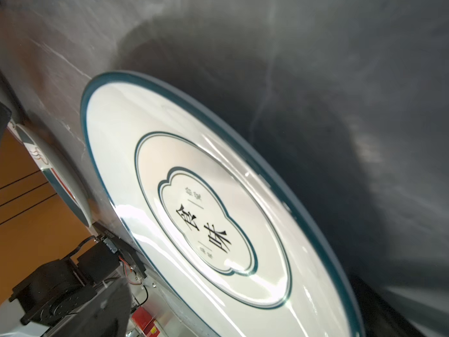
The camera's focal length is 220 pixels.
the white plate @ (218, 223) camera range:
126 millimetres
lateral move to align with the white plate @ (218, 223):
Left 13 millimetres
